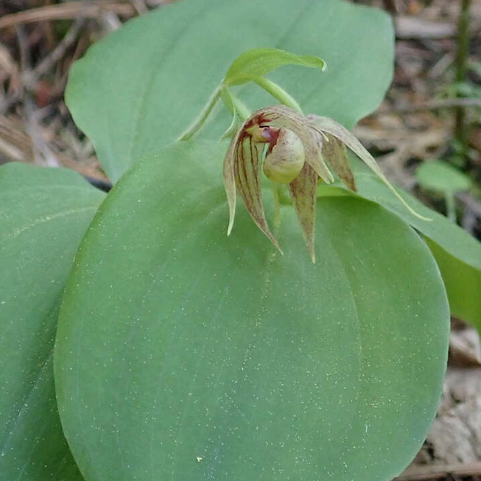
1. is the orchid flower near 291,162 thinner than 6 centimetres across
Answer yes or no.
Yes.
